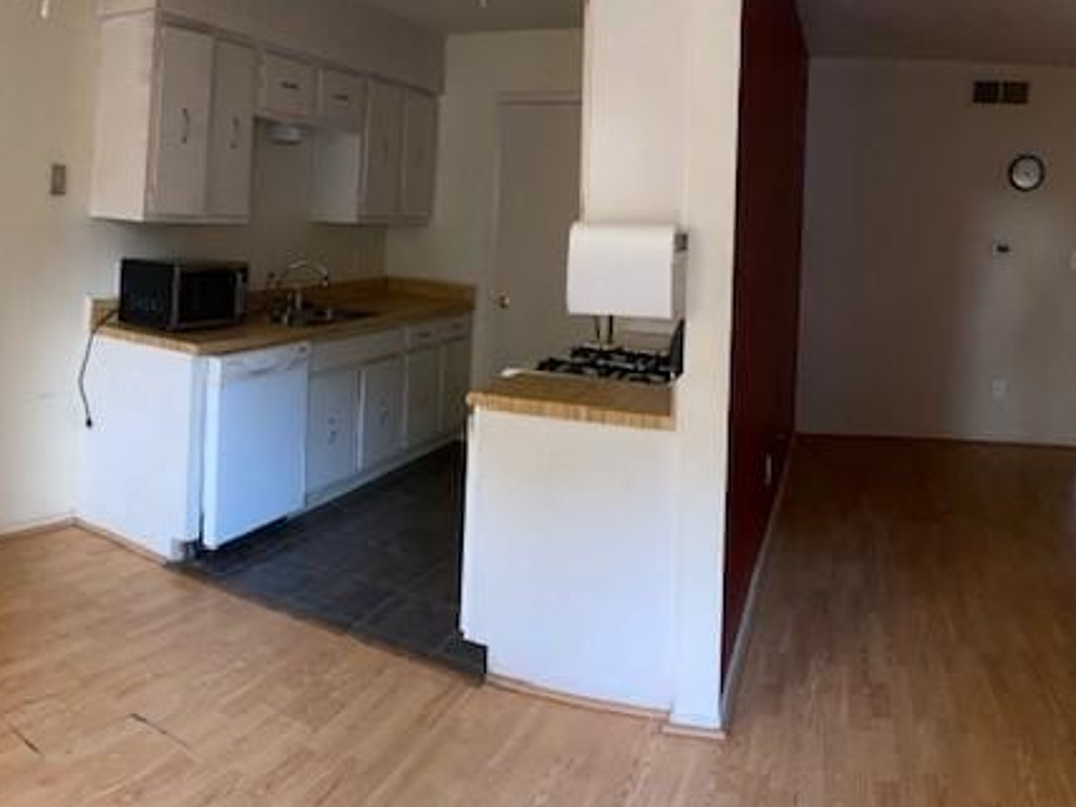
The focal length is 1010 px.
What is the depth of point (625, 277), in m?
2.52
